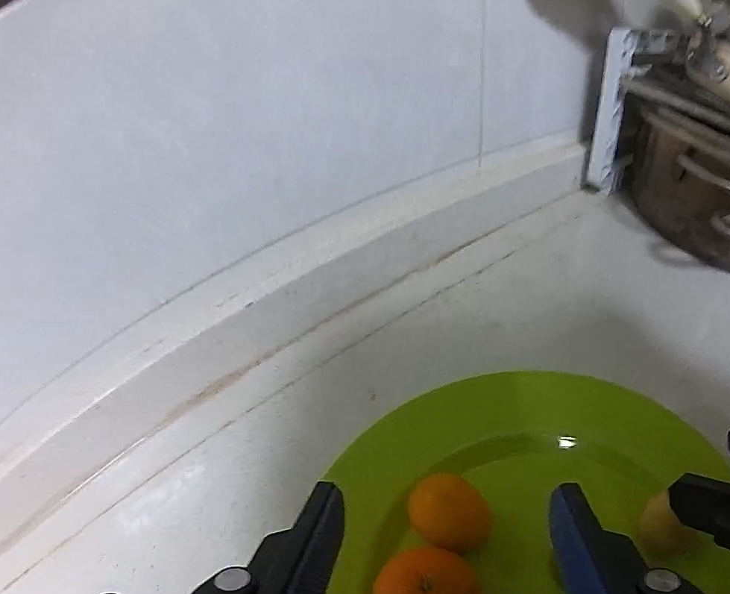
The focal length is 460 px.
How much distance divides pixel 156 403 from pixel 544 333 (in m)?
0.240

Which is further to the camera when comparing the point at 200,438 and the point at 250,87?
the point at 200,438

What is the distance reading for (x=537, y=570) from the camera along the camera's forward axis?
159 mm

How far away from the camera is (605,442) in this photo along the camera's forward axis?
192mm

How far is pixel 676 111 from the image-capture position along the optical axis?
27.5 cm

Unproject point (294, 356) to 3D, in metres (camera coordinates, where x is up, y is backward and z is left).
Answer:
(-0.036, -0.283, 0.044)

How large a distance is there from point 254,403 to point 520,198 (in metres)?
0.258

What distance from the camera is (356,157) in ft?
0.891

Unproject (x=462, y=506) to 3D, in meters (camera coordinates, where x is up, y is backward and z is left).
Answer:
(-0.083, -0.165, -0.037)

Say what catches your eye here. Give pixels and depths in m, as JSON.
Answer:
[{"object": "lime green plate", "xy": [527, 407], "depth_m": 0.212}, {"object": "dish rack", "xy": [609, 116], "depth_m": 0.331}, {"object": "small yellowish fruit", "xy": [661, 530], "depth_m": 0.142}, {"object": "tiled wall", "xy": [229, 93], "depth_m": 0.208}]

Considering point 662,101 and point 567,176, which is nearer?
point 662,101

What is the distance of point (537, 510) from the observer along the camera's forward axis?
0.181 metres

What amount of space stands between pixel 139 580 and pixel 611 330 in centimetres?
31.6

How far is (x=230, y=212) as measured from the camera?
0.242 metres

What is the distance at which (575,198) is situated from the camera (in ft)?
1.278

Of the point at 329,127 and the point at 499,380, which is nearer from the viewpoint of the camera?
the point at 499,380

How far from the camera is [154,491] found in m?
0.223

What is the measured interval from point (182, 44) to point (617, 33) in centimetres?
31.1
